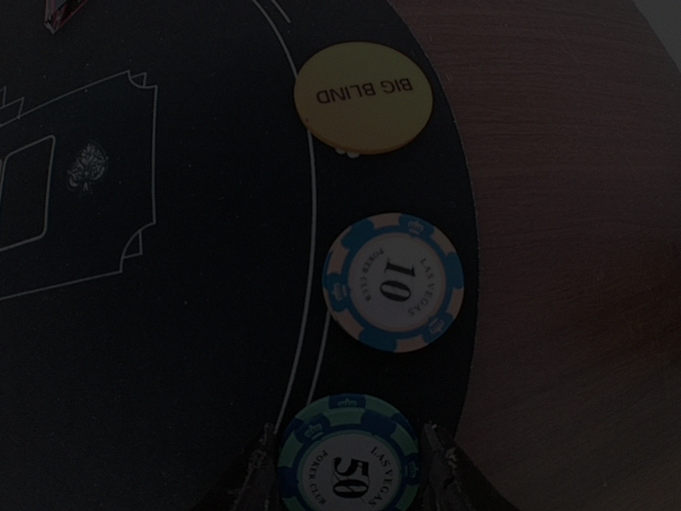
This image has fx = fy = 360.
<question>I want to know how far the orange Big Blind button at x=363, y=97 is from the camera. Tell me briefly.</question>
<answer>Roughly 4.6 inches.</answer>
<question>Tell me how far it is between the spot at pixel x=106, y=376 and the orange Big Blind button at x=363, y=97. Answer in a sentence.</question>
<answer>That's roughly 5.0 inches.</answer>
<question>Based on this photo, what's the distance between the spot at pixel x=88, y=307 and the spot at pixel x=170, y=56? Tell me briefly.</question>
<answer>roughly 4.0 inches</answer>
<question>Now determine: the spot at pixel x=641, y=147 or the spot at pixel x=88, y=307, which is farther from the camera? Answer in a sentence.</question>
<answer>The spot at pixel x=641, y=147 is the more distant one.</answer>
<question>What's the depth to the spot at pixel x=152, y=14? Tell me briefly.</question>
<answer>About 5.0 inches from the camera.</answer>
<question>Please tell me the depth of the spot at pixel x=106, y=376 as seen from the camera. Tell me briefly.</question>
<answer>Roughly 3.7 inches.</answer>
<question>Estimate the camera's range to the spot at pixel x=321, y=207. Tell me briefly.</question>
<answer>About 4.4 inches from the camera.</answer>
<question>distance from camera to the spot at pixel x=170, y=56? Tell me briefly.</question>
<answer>4.8 inches from the camera.</answer>
